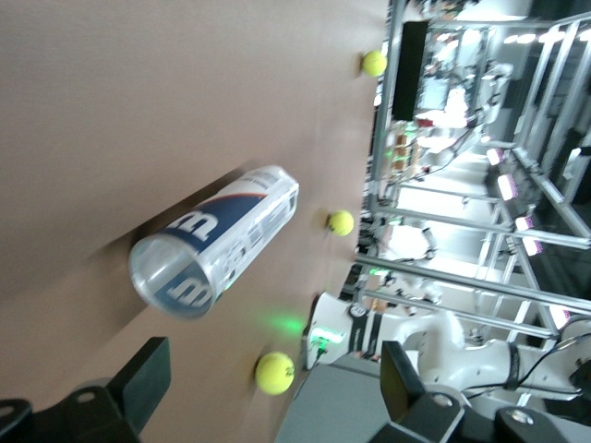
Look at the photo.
Can the hand, opened 0.05 metres, get around the ball at (275,371)? no
Jaw opening for the can at (206,256)? Answer in a sentence. A grasp on the can at (206,256) requires a jaw opening of about 0.069 metres.
So how far is the ball at (275,371) from the can at (206,256)? Answer in a sentence. Measured in 3D, the distance from the ball at (275,371) to the can at (206,256) is 0.398 metres.
